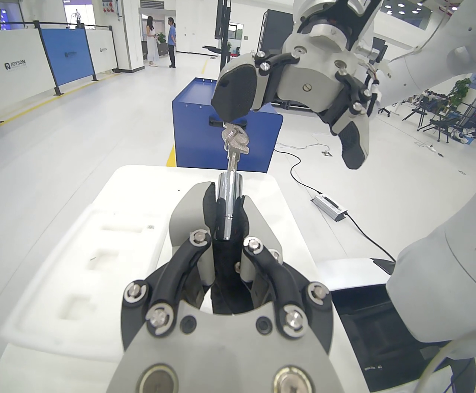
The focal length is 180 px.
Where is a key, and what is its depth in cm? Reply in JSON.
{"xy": [235, 138], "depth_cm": 14.6}
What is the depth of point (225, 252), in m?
0.110
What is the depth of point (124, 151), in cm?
184.7
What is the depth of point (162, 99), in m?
3.356
